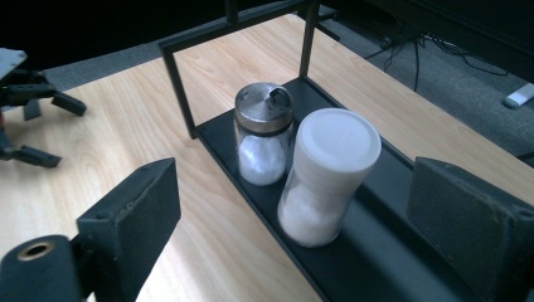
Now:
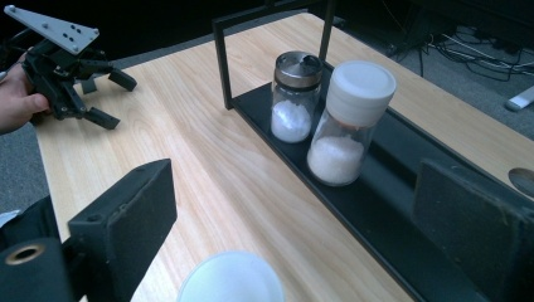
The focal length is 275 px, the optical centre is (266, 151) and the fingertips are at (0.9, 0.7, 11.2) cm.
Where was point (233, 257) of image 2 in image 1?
out of view
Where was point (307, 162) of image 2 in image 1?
[278, 218]
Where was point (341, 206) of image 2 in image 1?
[318, 273]
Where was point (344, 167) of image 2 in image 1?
[319, 231]
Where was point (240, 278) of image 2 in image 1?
out of view
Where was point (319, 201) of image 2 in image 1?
[291, 263]
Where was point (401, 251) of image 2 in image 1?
out of view
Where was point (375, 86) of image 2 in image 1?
[353, 152]
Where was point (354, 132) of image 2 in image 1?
[328, 196]
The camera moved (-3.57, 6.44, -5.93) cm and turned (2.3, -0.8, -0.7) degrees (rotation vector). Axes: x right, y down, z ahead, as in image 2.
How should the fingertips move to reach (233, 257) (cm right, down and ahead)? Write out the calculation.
In image 1: out of view, so can't triangulate
Depth ≈ 15.5 cm
Right of the camera = (x − centre x) × depth / focal length = (233 − 266) × 15.5 / 275 = -1.9 cm
Down from the camera = (y − centre y) × depth / focal length = (257 − 151) × 15.5 / 275 = 6.0 cm
Offset = (right, down, depth) − fingertips = (-1.9, 6.0, 15.5) − (0.9, 0.7, 11.2) = (-2.8, 5.3, 4.3) cm
Between the fingers? no
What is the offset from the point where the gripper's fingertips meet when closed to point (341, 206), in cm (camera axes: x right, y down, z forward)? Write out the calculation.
In image 1: (318, 273)
Lens distortion: small
Without the rotation = (318, 273) rotated by (-2.3, 0.8, 0.7) degrees = (321, 287)
Shift in y = 287 − 206 = 81 px
Pixels from centre = 287 − 151 = 136 px
Depth = (focal length × move down − pixels from centre × move ahead) / shift = (275 × 6.44 − 136 × (-5.93)) / 81 = (1771 − (-806.48)) / 81 = 2577.48 / 81 = 31.8 cm
Right of the camera ≈ 8.8 cm
Down from the camera ≈ 6.5 cm
Offset = (right, down, depth) − fingertips = (8.8, 6.5, 31.8) − (0.9, 0.7, 11.2) = (7.9, 5.8, 20.6) cm
Between the fingers? no
